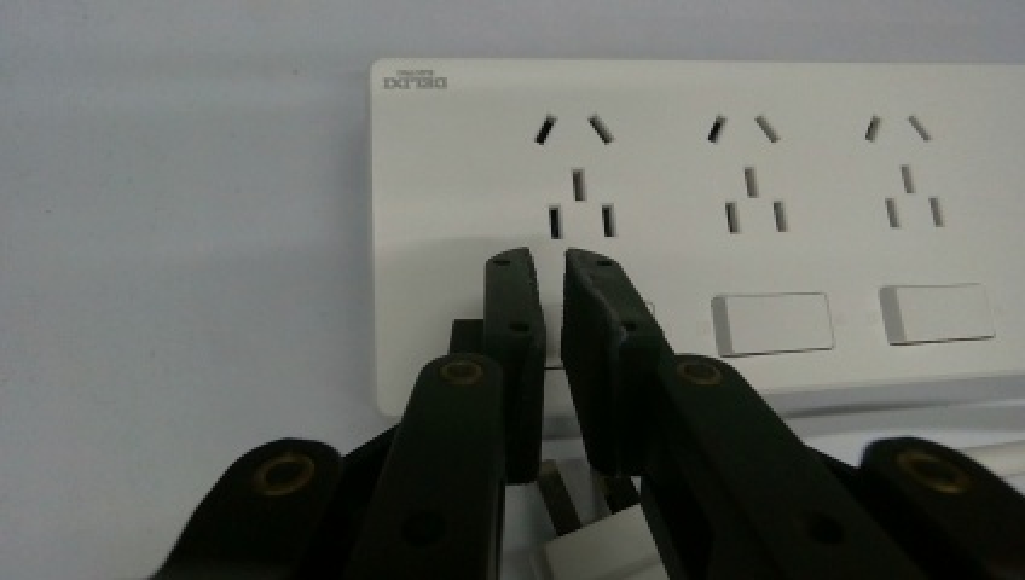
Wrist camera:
If you covered the right half of this photo with your hand, would most of the power strip at column 796, row 192 still be visible?
No.

Would a small pan to the right move the switch at column 767, row 322 closer to the edge of the picture?
No.

